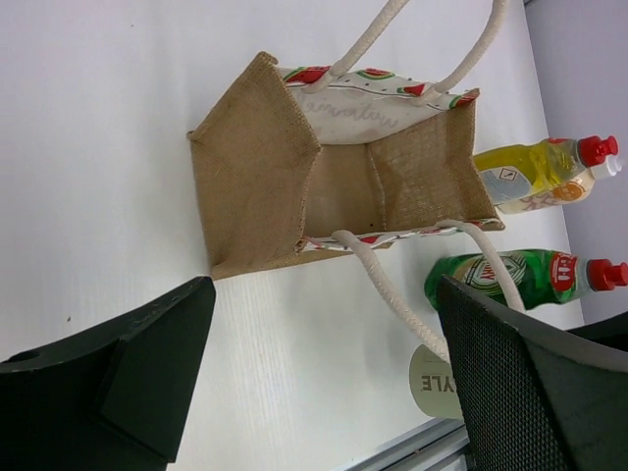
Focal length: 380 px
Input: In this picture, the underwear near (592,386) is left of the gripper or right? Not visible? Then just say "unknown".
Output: unknown
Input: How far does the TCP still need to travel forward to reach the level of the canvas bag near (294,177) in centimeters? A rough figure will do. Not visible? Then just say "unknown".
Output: Around 11 cm
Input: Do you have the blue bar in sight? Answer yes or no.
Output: No
